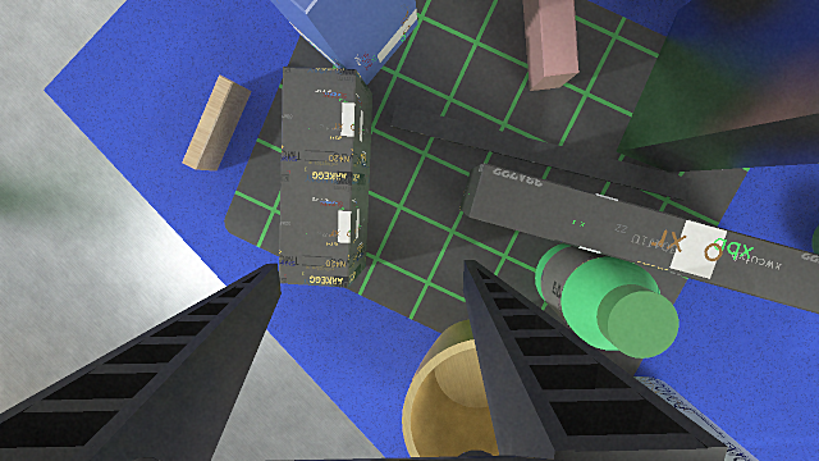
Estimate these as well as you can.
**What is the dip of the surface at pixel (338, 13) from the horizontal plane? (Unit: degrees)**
90 deg

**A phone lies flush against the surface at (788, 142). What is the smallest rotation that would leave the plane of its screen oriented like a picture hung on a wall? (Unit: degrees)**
0 deg

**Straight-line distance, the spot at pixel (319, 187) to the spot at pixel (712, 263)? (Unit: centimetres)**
19.5 cm

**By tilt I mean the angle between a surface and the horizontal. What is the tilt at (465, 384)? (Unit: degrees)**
0 deg

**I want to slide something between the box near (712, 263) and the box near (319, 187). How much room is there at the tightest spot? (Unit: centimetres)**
6.0 cm

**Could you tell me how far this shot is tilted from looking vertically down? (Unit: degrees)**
7 deg

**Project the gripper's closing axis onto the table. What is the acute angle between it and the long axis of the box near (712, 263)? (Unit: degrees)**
16 deg

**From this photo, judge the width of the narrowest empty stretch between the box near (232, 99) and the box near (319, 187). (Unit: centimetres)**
4.3 cm

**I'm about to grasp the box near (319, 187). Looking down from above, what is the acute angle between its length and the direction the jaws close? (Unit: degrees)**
86 deg

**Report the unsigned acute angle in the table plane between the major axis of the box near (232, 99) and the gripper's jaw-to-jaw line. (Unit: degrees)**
63 deg

